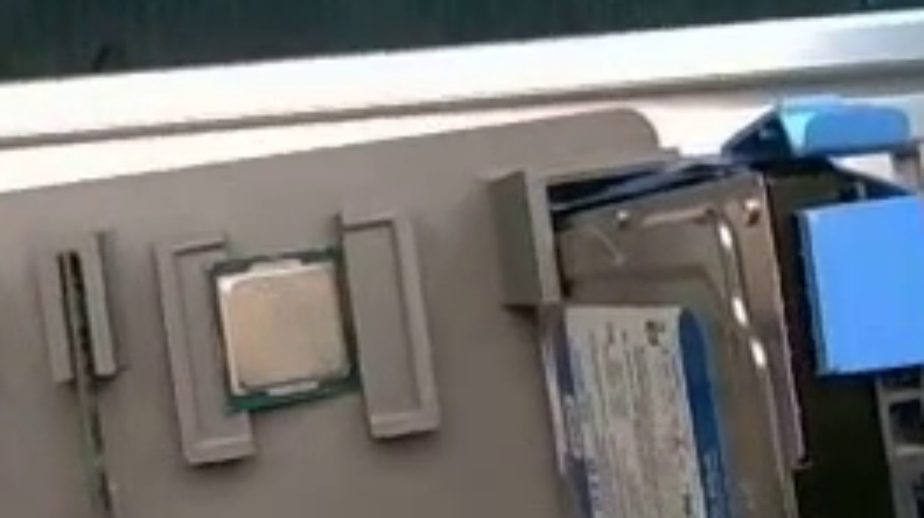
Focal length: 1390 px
Query: is the processor chip at (285, 327) thinner than 7 centimetres across
Result: yes
